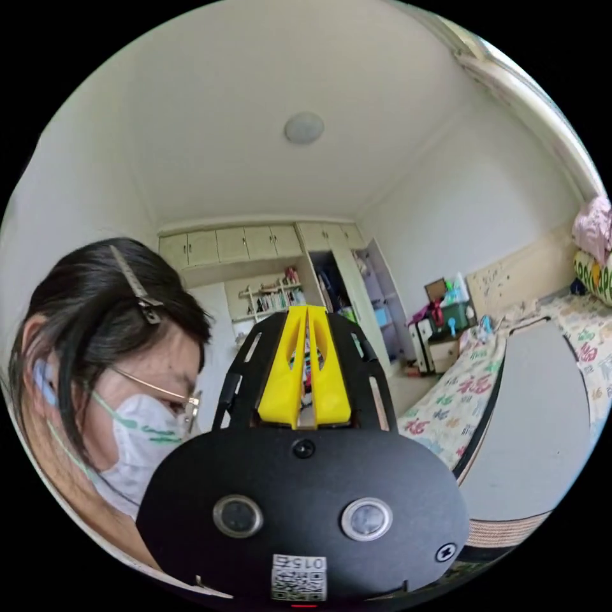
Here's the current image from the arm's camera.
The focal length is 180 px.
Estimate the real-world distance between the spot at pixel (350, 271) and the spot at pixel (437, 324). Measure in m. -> Approx. 1.9 m.
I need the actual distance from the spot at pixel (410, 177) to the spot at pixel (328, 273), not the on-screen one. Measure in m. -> Approx. 2.5 m.
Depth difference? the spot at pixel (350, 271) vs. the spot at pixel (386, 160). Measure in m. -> Approx. 1.3 m.
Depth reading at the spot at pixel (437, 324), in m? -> Approx. 2.3 m.
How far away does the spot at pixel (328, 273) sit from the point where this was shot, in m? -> Approx. 3.4 m.
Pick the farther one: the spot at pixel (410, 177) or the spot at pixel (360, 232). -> The spot at pixel (360, 232).
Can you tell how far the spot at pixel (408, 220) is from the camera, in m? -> Approx. 2.7 m.
